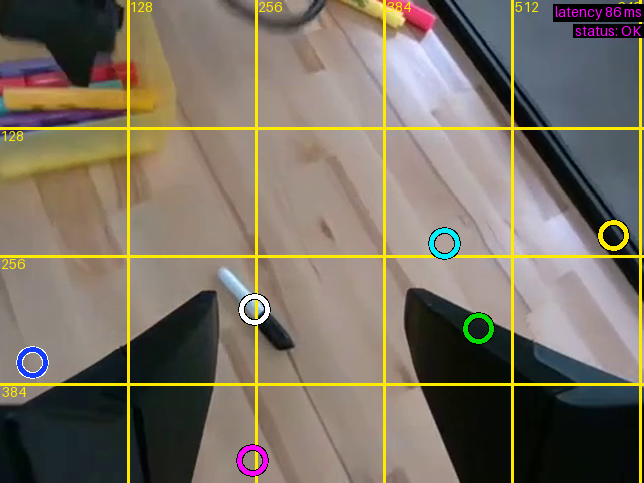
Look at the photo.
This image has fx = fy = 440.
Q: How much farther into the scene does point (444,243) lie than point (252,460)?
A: 0.117 m.
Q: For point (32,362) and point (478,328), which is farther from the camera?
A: Point (32,362).
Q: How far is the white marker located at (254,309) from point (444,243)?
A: 0.199 m.
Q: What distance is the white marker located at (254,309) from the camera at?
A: 0.345 m.
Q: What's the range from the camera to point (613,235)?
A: 0.479 m.
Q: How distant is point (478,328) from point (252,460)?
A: 0.283 m.
